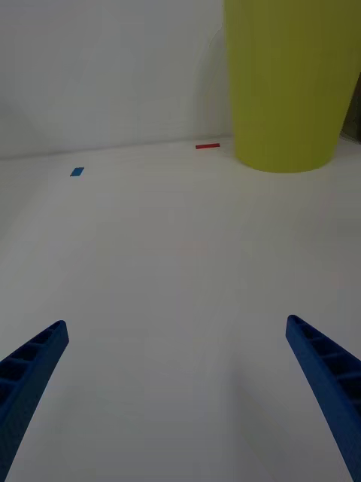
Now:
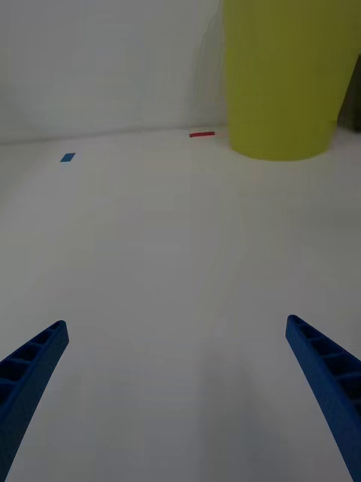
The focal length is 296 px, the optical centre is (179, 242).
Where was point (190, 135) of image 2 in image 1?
[196, 147]
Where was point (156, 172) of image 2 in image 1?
[163, 186]
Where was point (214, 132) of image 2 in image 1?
[219, 144]
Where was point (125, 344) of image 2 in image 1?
[138, 359]
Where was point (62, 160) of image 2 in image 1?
[71, 174]
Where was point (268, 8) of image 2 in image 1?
[270, 29]
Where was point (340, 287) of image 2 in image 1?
[345, 301]
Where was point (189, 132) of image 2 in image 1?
[195, 144]
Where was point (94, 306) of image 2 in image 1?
[106, 321]
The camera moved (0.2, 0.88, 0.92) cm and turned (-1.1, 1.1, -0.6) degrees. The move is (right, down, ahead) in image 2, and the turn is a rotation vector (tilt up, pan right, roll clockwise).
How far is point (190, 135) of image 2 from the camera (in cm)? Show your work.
Match in image 1: (196, 147)
Lens distortion: small
Without the rotation = (196, 147) rotated by (1.1, -1.1, 0.6) degrees = (191, 141)
Disparity in y = 141 - 135 = 6 px, too small to triangulate
Depth by eye ≈ 55.1 cm
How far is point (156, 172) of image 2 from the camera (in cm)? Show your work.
Match in image 1: (163, 186)
Lens distortion: small
Without the rotation = (163, 186) rotated by (1.1, -1.1, 0.6) degrees = (158, 180)
Disparity in y = 180 - 172 = 8 px, too small to triangulate
Depth by eye ≈ 43.4 cm
